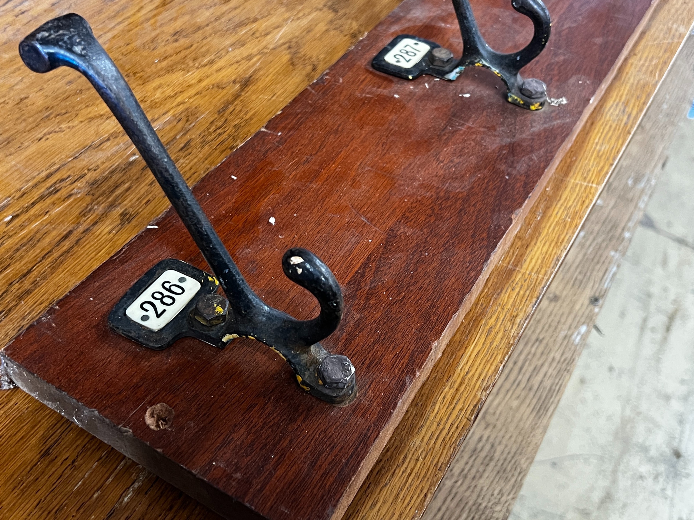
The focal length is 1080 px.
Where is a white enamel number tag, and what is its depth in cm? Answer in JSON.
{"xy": [163, 300], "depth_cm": 42.0}
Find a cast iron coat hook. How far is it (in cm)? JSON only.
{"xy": [236, 290], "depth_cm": 39.2}
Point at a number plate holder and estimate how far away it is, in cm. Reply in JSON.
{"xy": [177, 321], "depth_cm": 41.3}
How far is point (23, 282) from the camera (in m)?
0.45
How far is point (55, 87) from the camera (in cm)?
52.7
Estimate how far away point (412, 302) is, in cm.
42.8
